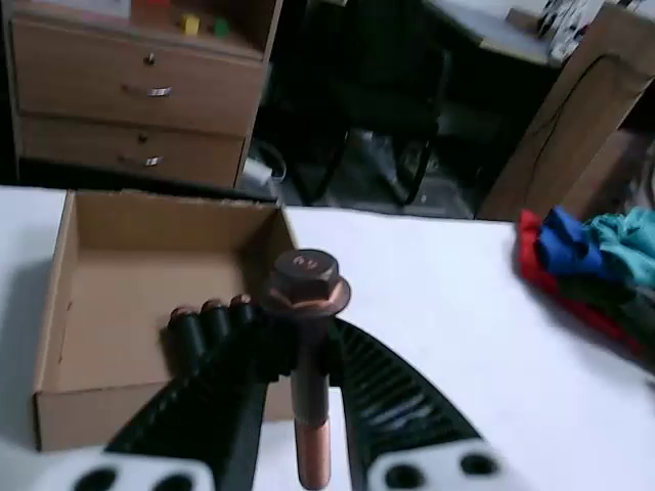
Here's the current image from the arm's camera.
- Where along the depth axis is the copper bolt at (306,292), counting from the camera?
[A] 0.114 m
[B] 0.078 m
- A
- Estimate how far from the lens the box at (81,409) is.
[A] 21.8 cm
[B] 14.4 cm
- A
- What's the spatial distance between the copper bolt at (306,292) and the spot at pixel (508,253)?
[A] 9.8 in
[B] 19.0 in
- B
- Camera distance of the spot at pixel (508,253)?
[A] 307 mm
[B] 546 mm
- B
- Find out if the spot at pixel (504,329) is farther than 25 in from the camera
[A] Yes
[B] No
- B
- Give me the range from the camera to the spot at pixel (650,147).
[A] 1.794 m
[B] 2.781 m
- A
